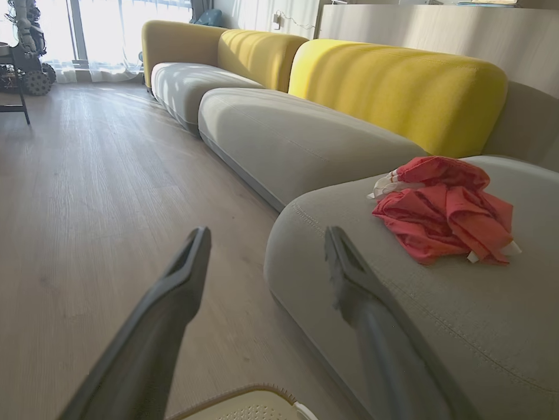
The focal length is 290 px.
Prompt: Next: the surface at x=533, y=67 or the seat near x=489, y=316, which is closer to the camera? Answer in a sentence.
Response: For the surface at x=533, y=67 versus the seat near x=489, y=316, closer to the camera is the seat near x=489, y=316.

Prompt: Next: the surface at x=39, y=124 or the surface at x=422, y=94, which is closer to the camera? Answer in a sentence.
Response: For the surface at x=39, y=124 versus the surface at x=422, y=94, closer to the camera is the surface at x=422, y=94.

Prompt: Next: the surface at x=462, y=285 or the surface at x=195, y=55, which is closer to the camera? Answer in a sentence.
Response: For the surface at x=462, y=285 versus the surface at x=195, y=55, closer to the camera is the surface at x=462, y=285.

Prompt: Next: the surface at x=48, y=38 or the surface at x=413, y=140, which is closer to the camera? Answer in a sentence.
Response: For the surface at x=48, y=38 versus the surface at x=413, y=140, closer to the camera is the surface at x=413, y=140.

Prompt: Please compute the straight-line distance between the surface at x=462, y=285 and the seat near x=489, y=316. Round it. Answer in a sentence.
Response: The distance separating the surface at x=462, y=285 and the seat near x=489, y=316 is roughly 5 centimeters.

